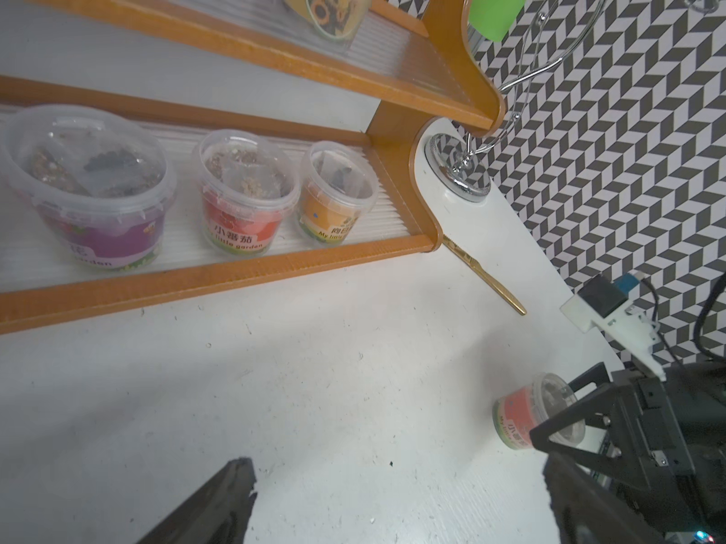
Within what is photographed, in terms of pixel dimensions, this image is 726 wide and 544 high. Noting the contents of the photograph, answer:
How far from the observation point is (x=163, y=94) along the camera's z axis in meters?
0.341

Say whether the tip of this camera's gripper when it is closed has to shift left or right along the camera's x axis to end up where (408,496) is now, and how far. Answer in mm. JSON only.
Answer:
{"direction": "right", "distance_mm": 31}

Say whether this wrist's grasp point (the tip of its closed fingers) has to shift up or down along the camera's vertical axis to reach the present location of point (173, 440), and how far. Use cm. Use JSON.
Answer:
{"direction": "down", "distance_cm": 4.3}

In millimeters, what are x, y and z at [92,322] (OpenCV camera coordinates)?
(-175, 32, 210)

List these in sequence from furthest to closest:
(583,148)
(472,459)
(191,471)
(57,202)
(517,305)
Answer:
(583,148) → (517,305) → (472,459) → (191,471) → (57,202)

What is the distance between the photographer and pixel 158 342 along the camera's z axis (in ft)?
0.721

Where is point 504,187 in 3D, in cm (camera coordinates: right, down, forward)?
(34.1, -18.6, 71.5)

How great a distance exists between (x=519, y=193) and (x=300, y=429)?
678 mm

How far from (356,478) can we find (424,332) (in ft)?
0.523

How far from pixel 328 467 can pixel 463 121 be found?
30.8 cm

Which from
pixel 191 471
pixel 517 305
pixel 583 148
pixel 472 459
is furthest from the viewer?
pixel 583 148

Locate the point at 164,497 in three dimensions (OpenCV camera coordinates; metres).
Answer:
(-0.115, 0.124, 0.178)

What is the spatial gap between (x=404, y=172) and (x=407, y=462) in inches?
12.78

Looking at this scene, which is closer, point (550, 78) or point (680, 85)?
point (680, 85)

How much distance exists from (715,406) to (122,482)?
392 millimetres

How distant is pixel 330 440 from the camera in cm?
23.5

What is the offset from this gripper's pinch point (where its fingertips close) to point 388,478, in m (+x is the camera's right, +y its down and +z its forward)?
(0.014, 0.102, 0.146)

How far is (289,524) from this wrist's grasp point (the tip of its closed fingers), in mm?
154

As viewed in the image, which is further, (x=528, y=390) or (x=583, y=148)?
(x=583, y=148)

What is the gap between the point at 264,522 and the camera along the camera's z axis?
0.190 meters

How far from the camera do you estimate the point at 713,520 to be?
241 mm

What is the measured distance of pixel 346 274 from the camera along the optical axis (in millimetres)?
333

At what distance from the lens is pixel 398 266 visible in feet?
1.244

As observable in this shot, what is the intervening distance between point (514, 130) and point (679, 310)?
0.459 meters

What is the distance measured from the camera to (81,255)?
0.652 ft

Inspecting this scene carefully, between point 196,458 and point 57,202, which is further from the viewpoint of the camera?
point 196,458

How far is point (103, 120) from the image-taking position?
0.193 meters
